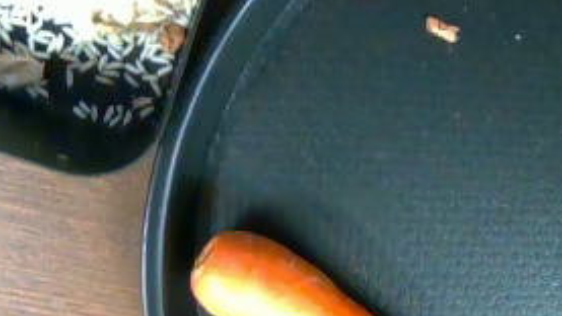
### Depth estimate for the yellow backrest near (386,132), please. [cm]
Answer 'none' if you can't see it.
none

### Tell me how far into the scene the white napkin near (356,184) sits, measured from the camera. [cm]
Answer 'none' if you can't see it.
none

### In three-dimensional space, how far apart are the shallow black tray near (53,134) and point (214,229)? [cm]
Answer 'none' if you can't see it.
6.5

